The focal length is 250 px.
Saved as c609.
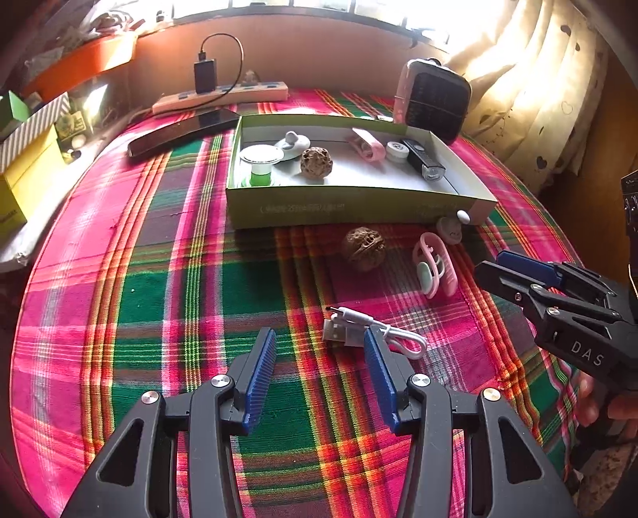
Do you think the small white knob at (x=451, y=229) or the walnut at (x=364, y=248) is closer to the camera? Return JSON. {"value": "walnut"}
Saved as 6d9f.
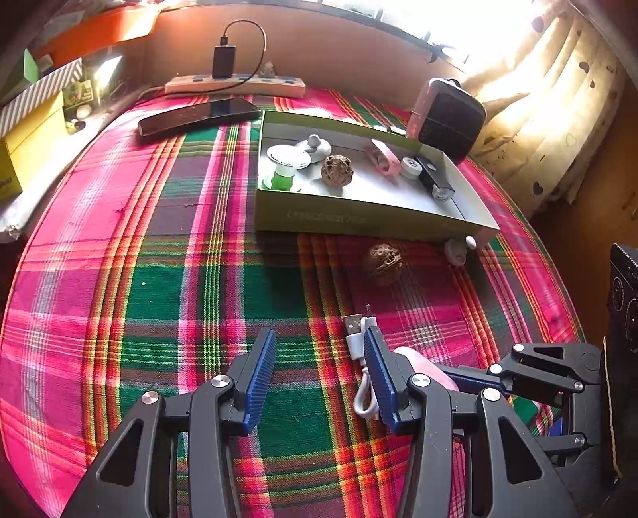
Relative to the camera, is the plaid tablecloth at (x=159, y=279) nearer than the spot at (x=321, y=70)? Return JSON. {"value": true}
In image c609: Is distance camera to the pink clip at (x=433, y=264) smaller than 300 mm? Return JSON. {"value": true}
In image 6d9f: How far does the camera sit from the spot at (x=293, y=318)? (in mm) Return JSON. {"value_mm": 141}
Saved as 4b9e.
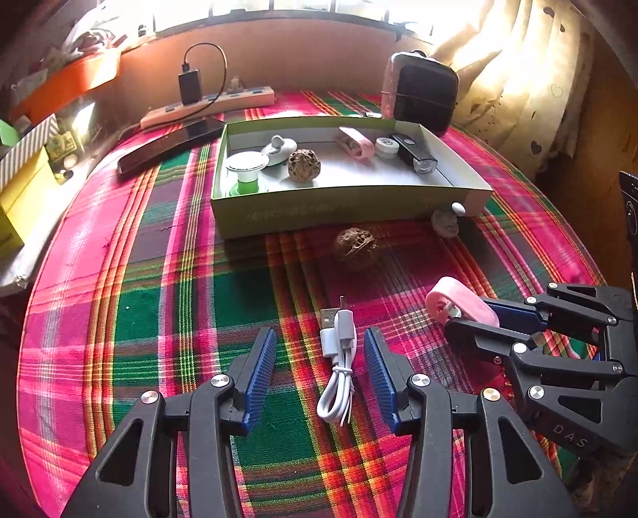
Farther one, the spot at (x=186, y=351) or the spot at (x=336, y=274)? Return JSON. {"value": "spot at (x=336, y=274)"}
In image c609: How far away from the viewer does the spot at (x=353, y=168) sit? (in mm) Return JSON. {"value_mm": 235}
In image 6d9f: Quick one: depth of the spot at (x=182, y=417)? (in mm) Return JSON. {"value_mm": 61}
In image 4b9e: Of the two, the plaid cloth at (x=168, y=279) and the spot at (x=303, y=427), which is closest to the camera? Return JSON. {"value": "spot at (x=303, y=427)"}
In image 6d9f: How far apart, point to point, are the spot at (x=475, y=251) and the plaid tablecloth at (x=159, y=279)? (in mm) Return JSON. {"value_mm": 292}
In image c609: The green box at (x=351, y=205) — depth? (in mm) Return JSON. {"value_mm": 167}
